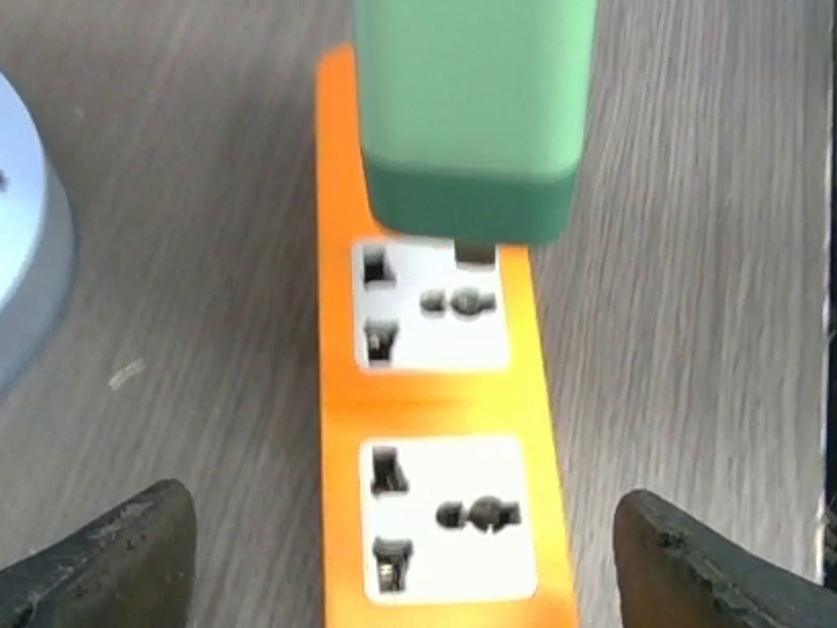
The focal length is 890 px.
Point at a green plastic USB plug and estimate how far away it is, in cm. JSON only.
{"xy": [475, 66], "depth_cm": 9.3}
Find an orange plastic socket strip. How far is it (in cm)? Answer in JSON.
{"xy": [445, 496], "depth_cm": 17.8}
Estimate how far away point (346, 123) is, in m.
0.215
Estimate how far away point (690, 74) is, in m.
0.278
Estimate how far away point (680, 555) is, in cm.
11.0
